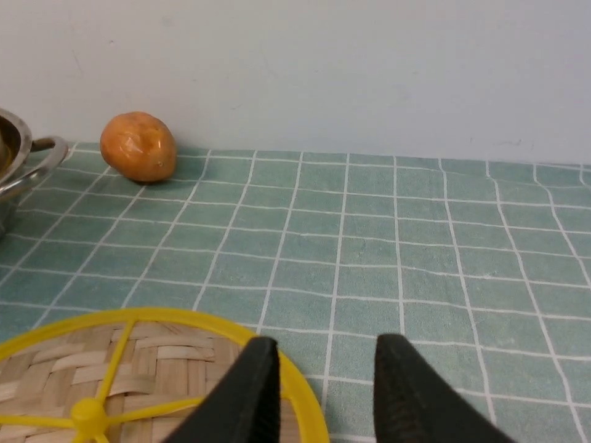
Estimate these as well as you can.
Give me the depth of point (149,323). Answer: 13.0 in
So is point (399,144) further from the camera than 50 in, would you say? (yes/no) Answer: no
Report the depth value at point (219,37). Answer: 20.9 in
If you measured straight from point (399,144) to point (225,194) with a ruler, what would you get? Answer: 7.3 in
